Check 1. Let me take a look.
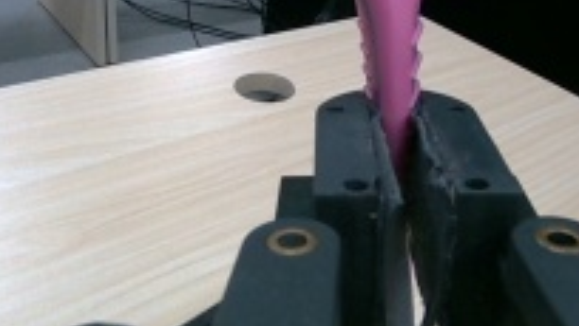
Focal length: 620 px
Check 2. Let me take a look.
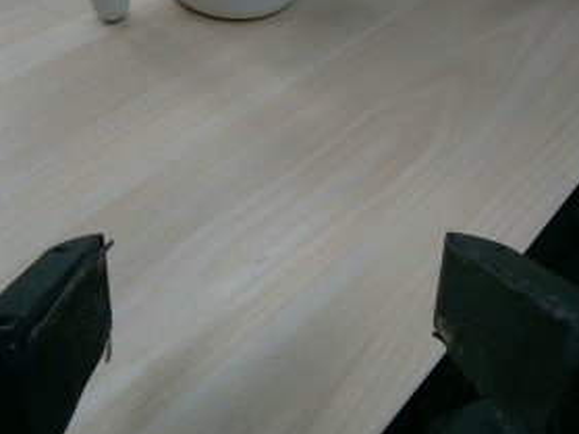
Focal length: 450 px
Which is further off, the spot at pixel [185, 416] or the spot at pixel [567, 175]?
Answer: spot at pixel [567, 175]
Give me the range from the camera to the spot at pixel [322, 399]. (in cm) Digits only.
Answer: 12.3
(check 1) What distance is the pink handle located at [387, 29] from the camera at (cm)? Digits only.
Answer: 8.9
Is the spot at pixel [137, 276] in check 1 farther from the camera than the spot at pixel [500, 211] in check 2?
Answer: Yes.
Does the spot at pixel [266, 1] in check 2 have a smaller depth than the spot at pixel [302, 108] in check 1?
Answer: Yes.
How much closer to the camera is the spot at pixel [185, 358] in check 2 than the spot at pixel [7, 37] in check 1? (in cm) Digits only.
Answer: 175.8
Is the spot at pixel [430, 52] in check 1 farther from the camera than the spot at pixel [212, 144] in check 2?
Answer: Yes.
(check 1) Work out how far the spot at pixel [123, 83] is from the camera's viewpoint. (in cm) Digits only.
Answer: 48.0
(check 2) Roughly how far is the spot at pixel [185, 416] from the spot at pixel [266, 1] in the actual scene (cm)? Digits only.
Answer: 18.1
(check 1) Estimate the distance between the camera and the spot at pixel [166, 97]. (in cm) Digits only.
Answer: 47.1
